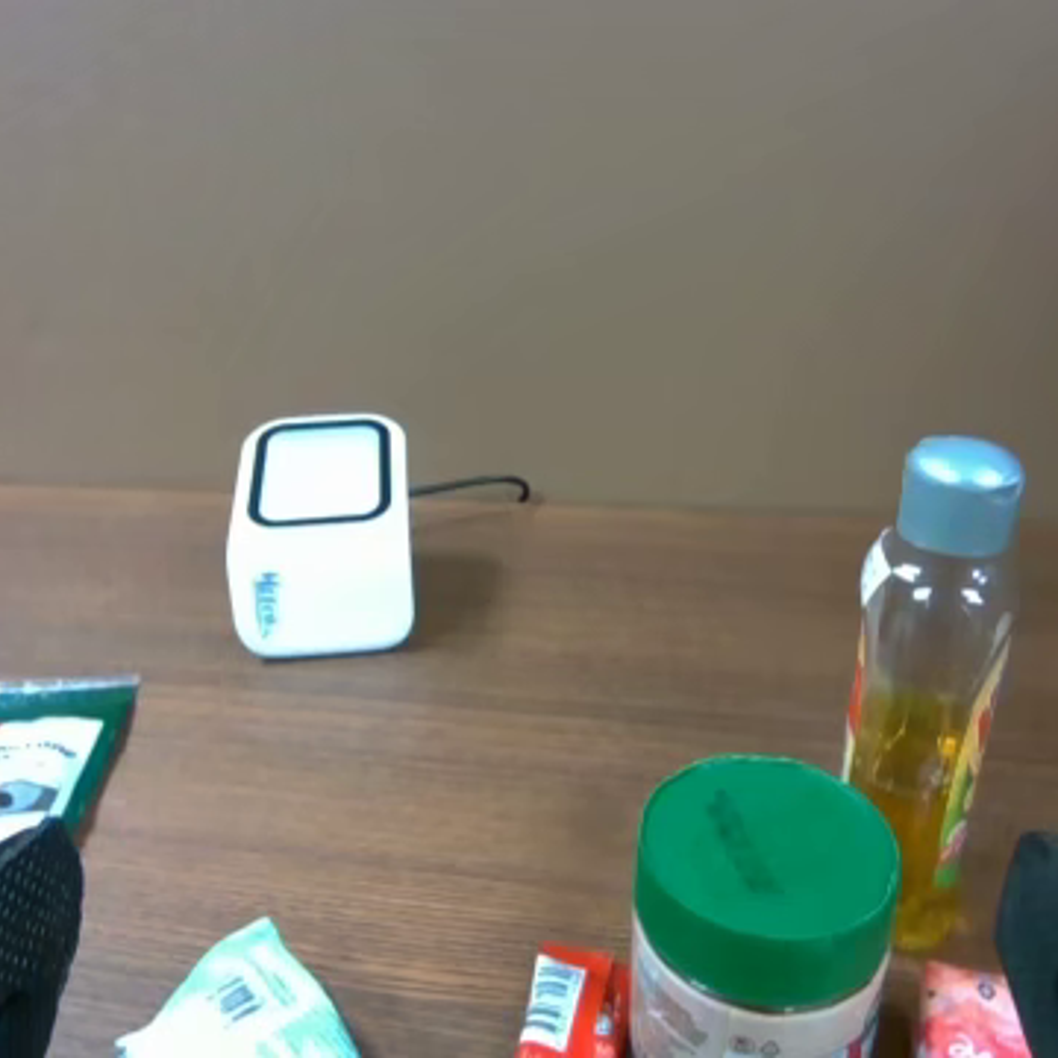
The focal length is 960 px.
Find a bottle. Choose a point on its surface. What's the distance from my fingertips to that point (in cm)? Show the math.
Where the fingertips would meet: pixel (538, 876), depth ≈ 9.5 cm
Bottle: pixel (938, 612), depth ≈ 27.4 cm
Forward = object depth − fingertip depth = 27.4 − 9.5 = 17.9 cm
Right of the fingertips ≈ 11.5 cm
Down from the fingertips ≈ -1.0 cm
Total distance = √(forward² + right² + down²) = √(17.9² + 11.5² + (-1.0)²) = 21.3 cm
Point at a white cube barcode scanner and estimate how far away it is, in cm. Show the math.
Position in the image: (318, 559)
Edge pixels: (228, 541), (410, 530)
Size in pixels = √((410 − 228)² + (541 − 530)²) = 182 px
True size ≈ 8.6 cm
Distance = focal length × true size ÷ size in pixels = 960 × 8.6 ÷ 182 = 45.4 cm
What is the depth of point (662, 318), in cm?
57.9
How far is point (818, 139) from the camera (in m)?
0.521
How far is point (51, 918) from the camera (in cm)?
8.9
